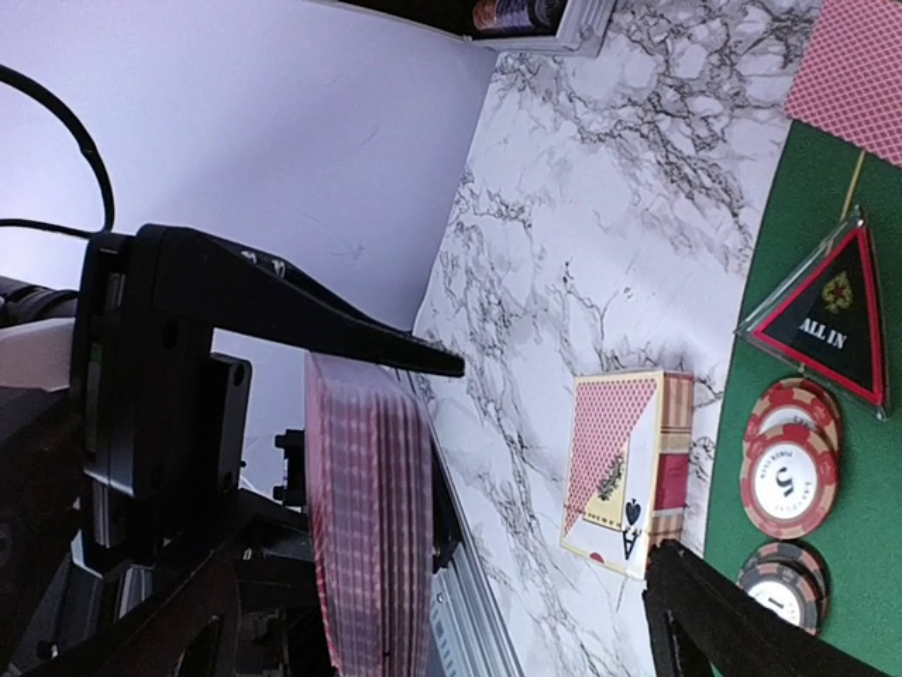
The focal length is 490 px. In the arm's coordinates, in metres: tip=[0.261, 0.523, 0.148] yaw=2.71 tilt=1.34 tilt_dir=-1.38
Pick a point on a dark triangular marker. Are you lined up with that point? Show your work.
Dark triangular marker: at (819, 323)
Going straight down, the gripper lands at: (444, 580)
Gap right in the image ~ 0.040 m
Gap up in the image ~ 0.065 m
Image right, in the arm's axes = (cos(yaw), sin(yaw)) = (cos(2.71), sin(2.71)) = (-0.908, 0.418)
Image up, in the arm's axes = (-sin(yaw), cos(yaw)) = (-0.418, -0.908)
Move = gap right * image right + gap up * image up = 0.040 * (-0.908, 0.418) + 0.065 * (-0.418, -0.908) = (-0.063, -0.042) m
New position = tip + move = (0.261, 0.523) + (-0.063, -0.042) = (0.198, 0.481) m
Length of the move = sqrt((-0.063)**2 + (-0.042)**2) = 0.076 m
Lined up (within 0.02 m)? 0.076 >= 0.02, so no
